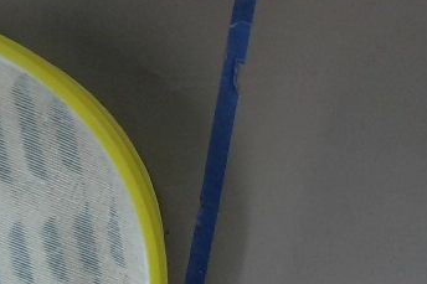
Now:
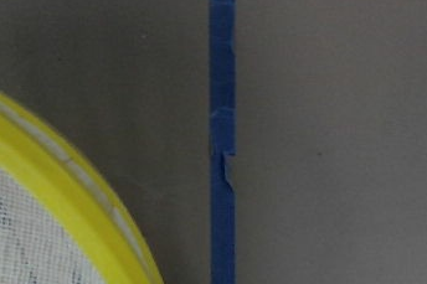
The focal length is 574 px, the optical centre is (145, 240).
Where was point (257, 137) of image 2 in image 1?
[265, 51]
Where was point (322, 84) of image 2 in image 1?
[326, 16]
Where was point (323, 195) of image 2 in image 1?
[310, 110]
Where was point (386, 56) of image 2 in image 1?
[383, 1]
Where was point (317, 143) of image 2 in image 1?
[313, 65]
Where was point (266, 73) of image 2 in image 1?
out of view
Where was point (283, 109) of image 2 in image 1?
[290, 31]
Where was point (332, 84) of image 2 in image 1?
[334, 17]
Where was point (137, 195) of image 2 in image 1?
[157, 83]
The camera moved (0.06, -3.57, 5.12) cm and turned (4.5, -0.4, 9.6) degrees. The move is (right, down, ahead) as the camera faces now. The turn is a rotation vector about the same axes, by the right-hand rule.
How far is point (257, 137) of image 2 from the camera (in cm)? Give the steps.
Match in image 1: (265, 51)
Lens distortion: small
Corrected for the turn = (265, 51) rotated by (-4.5, 0.4, -9.6) degrees = (238, 82)
Parallax in y = 82 - 137 = -55 px
Pixels from centre = 82 - 240 = -158 px
Depth = (focal length · move down - pixels from centre · move ahead) / parallax = (574 · (-3.57) - (-158) · 5.12) / (-55) = (-2049.18 - (-808.96)) / (-55) = -1240.22 / (-55) = 22.5 cm
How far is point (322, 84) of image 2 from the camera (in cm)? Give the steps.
Match in image 1: (326, 16)
Lens distortion: small
Corrected for the turn = (326, 16) rotated by (-4.5, 0.4, -9.6) degrees = (290, 40)
Parallax in y = 40 - 84 = -44 px
Pixels from centre = 40 - 240 = -200 px
Depth = (focal length · move down - pixels from centre · move ahead) / parallax = (574 · (-3.57) - (-200) · 5.12) / (-44) = (-2049.18 - (-1024)) / (-44) = -1025.18 / (-44) = 23.3 cm
